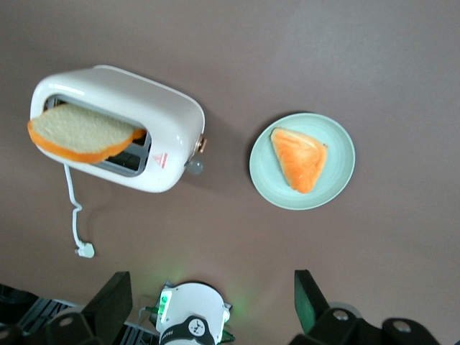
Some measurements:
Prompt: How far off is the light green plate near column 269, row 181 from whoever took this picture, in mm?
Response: 578 millimeters

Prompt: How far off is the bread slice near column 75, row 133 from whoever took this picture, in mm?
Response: 342 millimeters

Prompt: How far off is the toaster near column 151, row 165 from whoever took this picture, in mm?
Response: 401 millimeters

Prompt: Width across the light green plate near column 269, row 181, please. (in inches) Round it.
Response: 8 inches

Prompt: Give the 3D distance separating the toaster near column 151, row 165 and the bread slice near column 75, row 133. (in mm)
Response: 104 millimeters

